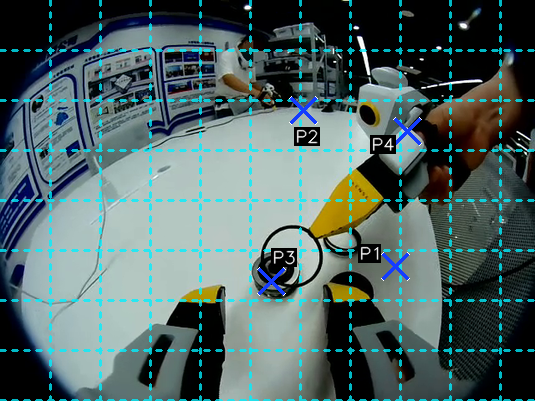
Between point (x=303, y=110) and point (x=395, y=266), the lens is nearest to point (x=395, y=266).
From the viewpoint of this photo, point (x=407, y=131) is 8.4cm away.
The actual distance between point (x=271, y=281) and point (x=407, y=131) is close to 15.5cm.
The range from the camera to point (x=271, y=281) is 13.8cm.
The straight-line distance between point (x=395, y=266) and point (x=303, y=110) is 137.6cm.
